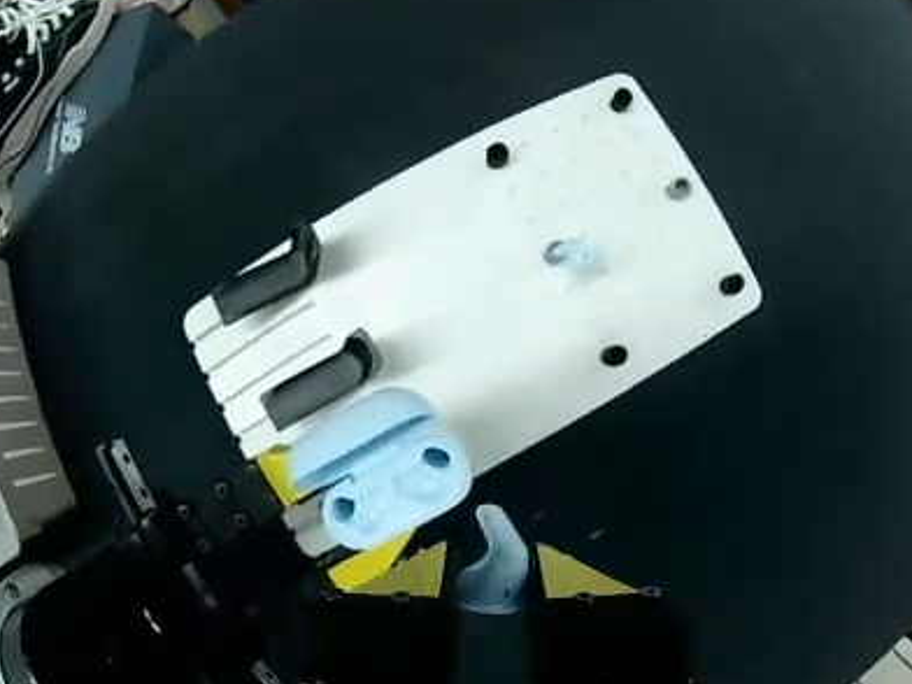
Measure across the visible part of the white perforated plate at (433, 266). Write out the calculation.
Actual size ≈ 15.7 cm
Edge pixels: (396, 178), (542, 438)
Size in the image = √((542 − 396)² + (438 − 178)²) = 298 px
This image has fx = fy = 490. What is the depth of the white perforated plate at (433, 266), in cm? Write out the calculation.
Distance = focal length × actual size / size in the image = 490 × 15.7 / 298 = 25.8 cm
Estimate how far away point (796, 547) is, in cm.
26.7
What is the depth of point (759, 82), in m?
0.255
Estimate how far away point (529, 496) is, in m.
0.258
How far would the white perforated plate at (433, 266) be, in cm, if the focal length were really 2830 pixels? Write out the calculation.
Distance = focal length × actual size / size in the image = 2830 × 15.7 / 298 = 149.1 cm
